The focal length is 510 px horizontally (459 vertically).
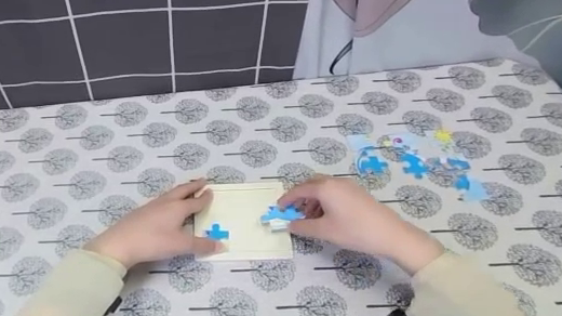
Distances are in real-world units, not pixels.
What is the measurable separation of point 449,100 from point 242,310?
43.6 centimetres

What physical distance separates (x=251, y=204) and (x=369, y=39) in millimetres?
316

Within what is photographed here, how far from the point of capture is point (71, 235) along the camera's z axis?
57.3cm

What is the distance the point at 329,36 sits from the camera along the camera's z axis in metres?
0.733

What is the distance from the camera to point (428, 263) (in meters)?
0.479

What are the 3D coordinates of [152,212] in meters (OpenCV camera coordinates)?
(-0.132, 0.063, 0.516)

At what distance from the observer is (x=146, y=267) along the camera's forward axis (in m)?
0.557

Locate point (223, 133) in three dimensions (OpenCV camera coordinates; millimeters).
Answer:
(-79, -37, 699)

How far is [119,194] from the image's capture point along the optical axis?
623 mm

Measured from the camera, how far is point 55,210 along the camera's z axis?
1.949 feet

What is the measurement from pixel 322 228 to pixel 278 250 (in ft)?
0.251

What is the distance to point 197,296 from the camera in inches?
21.47

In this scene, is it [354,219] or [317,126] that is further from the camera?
[317,126]

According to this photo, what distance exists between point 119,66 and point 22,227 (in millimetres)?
269

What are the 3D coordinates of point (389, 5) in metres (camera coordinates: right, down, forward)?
(0.141, -0.225, 0.695)

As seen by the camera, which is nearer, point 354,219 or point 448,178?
point 354,219

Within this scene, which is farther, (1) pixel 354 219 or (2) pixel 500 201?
(2) pixel 500 201

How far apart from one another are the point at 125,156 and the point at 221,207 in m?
0.155

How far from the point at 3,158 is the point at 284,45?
0.426 metres

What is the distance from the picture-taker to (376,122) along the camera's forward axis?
2.384ft

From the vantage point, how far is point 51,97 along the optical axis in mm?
694
